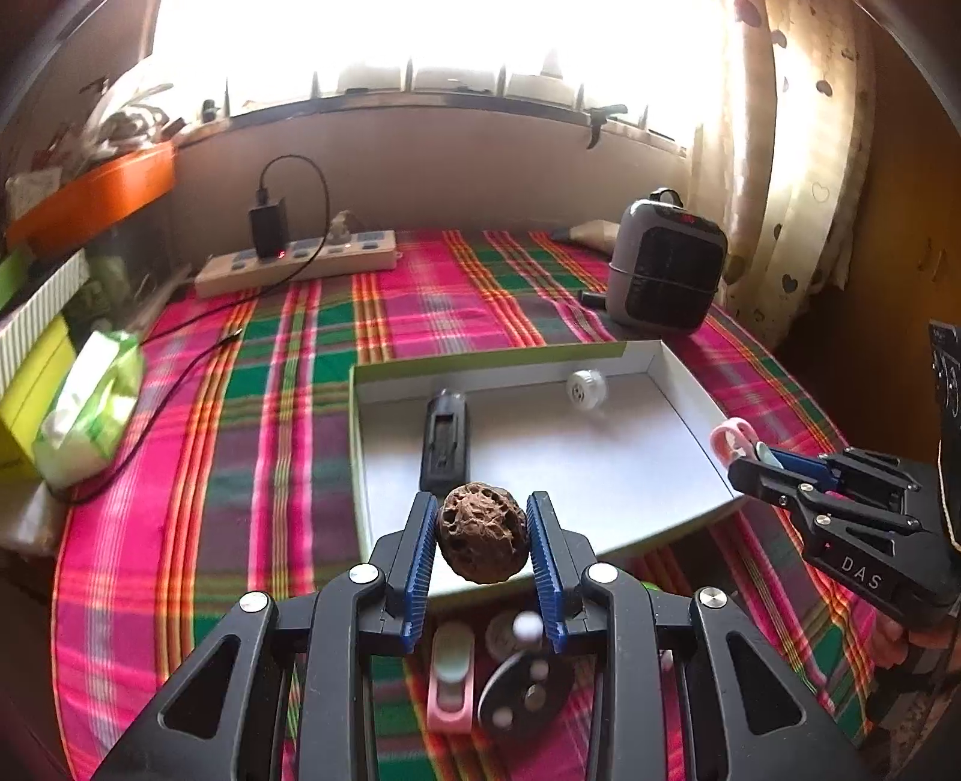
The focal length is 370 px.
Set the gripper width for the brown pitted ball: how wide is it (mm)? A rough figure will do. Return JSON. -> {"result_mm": 26}
